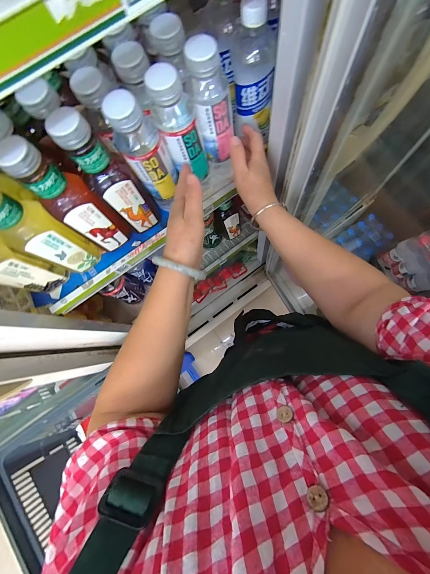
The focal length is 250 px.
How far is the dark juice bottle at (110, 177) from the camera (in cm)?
35.1
